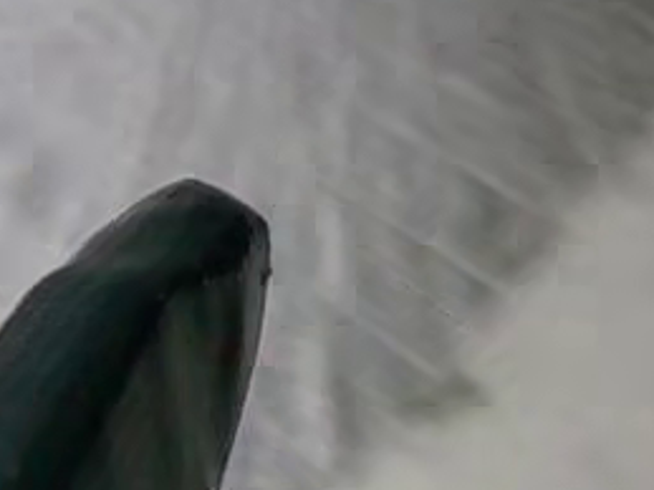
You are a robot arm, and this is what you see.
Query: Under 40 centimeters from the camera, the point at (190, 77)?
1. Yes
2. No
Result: 2.
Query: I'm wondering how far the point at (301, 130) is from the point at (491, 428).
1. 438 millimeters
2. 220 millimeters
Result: 1.
